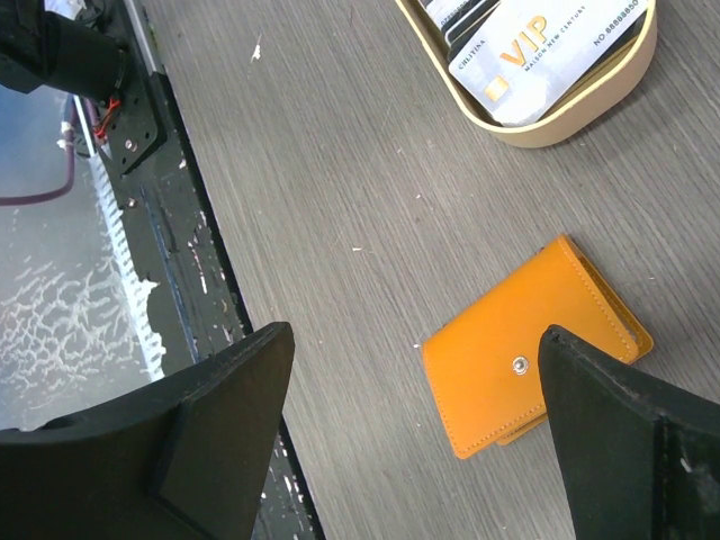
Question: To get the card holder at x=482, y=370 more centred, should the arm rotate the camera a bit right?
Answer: Yes.

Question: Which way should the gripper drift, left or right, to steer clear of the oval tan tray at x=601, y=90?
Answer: Left.

